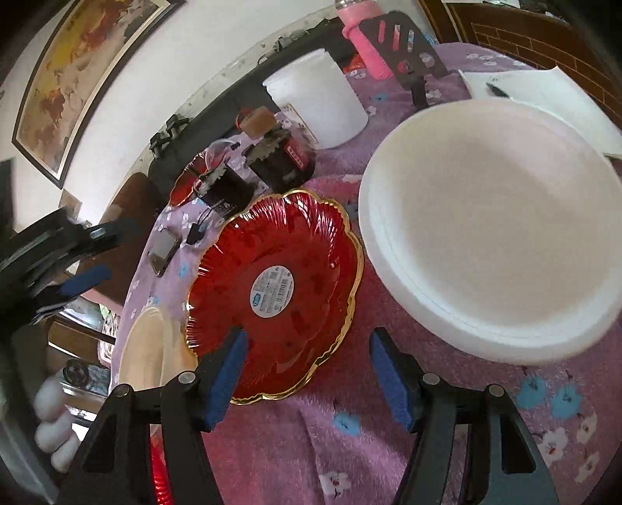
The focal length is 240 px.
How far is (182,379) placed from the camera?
0.069m

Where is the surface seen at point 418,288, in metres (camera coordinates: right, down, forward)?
(0.044, 0.008, 0.086)

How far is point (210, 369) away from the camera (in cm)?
7.8

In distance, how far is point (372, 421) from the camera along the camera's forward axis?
0.344 feet

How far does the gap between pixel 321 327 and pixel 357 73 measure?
472 millimetres

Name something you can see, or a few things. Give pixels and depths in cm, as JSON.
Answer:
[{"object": "fuzzy flowered tablecloth", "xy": [369, 446], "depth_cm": 9.7}, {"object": "red scalloped plate", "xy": [276, 291], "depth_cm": 18.4}]

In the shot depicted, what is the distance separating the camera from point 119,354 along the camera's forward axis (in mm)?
328

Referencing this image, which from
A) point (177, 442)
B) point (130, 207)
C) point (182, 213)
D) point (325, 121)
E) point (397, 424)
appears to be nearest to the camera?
point (177, 442)

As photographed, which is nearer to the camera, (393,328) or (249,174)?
(393,328)

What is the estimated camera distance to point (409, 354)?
8.6 centimetres

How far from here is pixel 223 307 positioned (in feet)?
0.647

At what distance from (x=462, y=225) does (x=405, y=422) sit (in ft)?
0.374

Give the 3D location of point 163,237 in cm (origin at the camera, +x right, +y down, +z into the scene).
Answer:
(-30.3, -6.4, 43.6)

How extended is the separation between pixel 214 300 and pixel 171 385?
0.142 meters

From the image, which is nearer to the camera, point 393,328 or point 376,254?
point 376,254

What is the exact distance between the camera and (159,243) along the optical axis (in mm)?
432

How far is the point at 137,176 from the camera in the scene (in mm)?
1363

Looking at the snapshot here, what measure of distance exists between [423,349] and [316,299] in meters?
0.077
